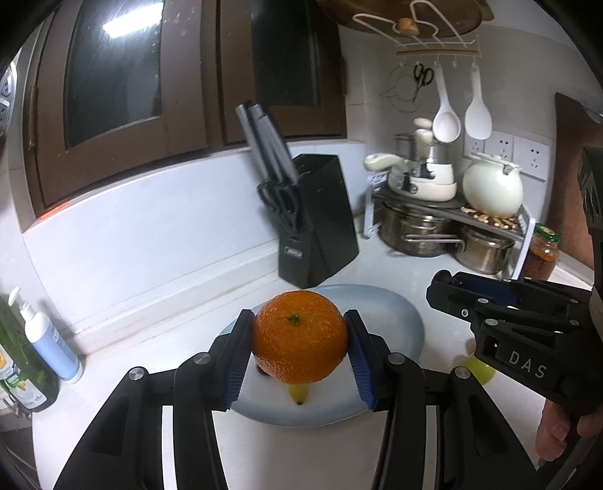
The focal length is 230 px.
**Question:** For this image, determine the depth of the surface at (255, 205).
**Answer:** Depth: 415 mm.

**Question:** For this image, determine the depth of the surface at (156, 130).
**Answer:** Depth: 276 mm.

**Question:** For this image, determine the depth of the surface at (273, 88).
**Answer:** Depth: 407 mm.

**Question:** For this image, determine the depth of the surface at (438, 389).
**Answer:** Depth: 61 mm.

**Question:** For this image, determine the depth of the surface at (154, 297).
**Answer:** Depth: 344 mm.

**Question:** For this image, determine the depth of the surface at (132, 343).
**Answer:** Depth: 305 mm.

